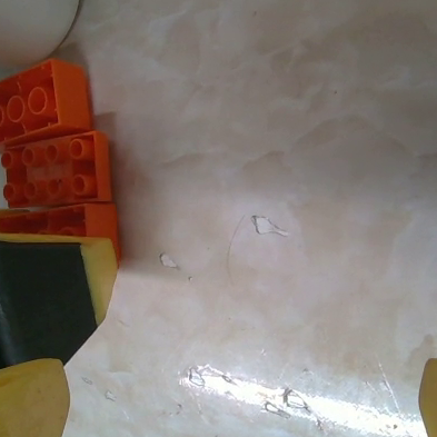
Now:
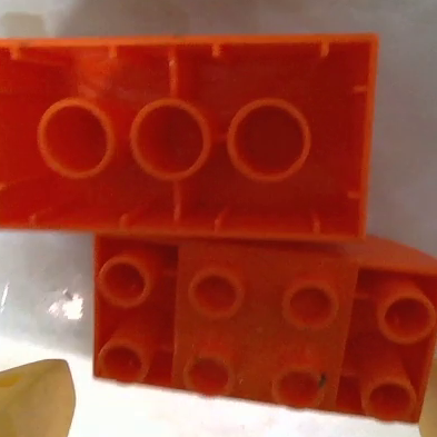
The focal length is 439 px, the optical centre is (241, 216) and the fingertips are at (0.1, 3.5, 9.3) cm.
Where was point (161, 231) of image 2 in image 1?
[14, 138]
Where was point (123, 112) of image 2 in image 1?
[5, 104]
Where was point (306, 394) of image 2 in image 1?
[56, 188]
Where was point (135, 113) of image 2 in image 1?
[7, 103]
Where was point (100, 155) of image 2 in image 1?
[1, 119]
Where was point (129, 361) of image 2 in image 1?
[10, 190]
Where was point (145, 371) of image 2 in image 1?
[15, 193]
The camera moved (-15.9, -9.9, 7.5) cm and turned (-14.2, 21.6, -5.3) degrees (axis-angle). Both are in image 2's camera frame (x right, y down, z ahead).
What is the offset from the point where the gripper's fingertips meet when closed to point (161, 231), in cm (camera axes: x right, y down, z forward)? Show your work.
In image 1: (14, 138)
Lens distortion: small
With the camera's turn undone = (14, 138) rotated by (14.2, -21.6, 5.3) degrees = (-291, -81)
Shift in x = -291 − 161 = -452 px
Pixels from centre = -291 − 241 = -532 px
Depth = (focal length × move right − pixels from centre × move ahead) ÷ shift = (439 × (-15.9) − (-532) × 7.5) ÷ (-452) = (-6980.1 − (-3990)) ÷ (-452) = -2990.1 ÷ (-452) = 6.6 cm
Right of the camera = (x − centre x) × depth ÷ focal length = (161 − 241) × 6.6 ÷ 439 = -1.2 cm
Down from the camera = (y − centre y) × depth ÷ focal length = (231 − 216) × 6.6 ÷ 439 = 0.2 cm
Offset = (right, down, depth) − fingertips = (-1.2, 0.2, 6.6) − (0.1, 3.5, 9.3) = (-1.3, -3.3, -2.7) cm
Between the fingers? no
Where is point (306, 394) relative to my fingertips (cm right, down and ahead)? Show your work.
In image 1: (56, 188)
Lens distortion: small
With the camera's turn undone = (56, 188) rotated by (14.2, -21.6, 5.3) degrees = (-202, 13)
Shift in x = -202 − 306 = -508 px
Pixels from centre = -202 − 241 = -443 px
Depth = (focal length × move right − pixels from centre × move ahead) ÷ shift = (439 × (-15.9) − (-443) × 7.5) ÷ (-508) = (-6980.1 − (-3322.5)) ÷ (-508) = -3657.6 ÷ (-508) = 7.2 cm
Right of the camera = (x − centre x) × depth ÷ focal length = (306 − 241) × 7.2 ÷ 439 = 1.1 cm
Down from the camera = (y − centre y) × depth ÷ focal length = (394 − 216) × 7.2 ÷ 439 = 2.9 cm
Offset = (right, down, depth) − fingertips = (1.1, 2.9, 7.2) − (0.1, 3.5, 9.3) = (1.0, -0.6, -2.1) cm
Between the fingers? maybe
